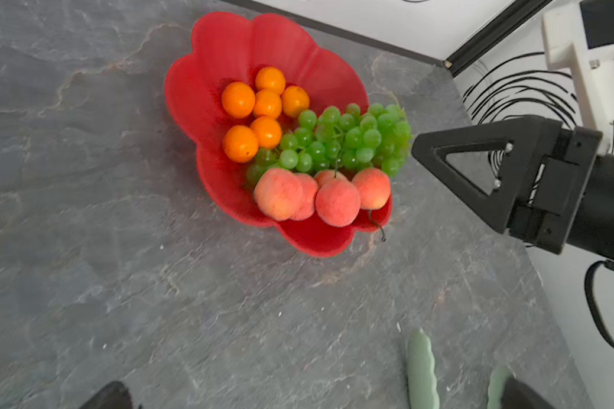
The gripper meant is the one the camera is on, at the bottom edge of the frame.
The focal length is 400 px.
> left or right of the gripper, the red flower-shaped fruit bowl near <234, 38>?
Left, I think.
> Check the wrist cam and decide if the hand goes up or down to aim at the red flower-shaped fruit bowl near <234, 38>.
I'd say up.
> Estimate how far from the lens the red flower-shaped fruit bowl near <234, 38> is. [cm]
I'd estimate 40.3 cm.
